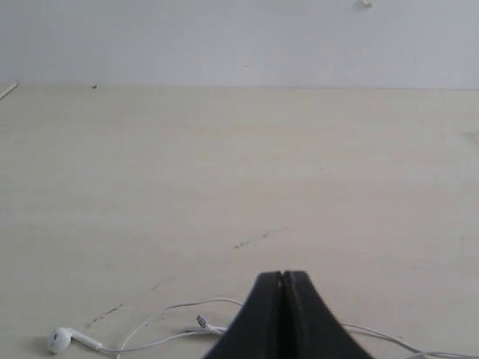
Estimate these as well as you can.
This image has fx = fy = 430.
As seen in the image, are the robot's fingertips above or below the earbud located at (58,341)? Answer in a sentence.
The robot's fingertips appear above the earbud located at (58,341) in the image.
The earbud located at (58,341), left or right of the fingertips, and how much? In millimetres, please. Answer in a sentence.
The lateral offset of the earbud located at (58,341) from the gripper fingertips is 150 millimeters left.
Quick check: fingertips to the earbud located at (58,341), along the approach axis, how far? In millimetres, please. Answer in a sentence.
The approach depth from the fingertips to the earbud located at (58,341) is about 138 millimeters.
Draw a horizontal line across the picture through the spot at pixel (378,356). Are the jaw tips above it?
Yes.
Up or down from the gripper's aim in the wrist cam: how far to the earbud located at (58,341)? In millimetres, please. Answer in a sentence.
Measured in the wrist cam image, the earbud located at (58,341)'s vertical distance from the end effector's aim line is 128 millimeters down.
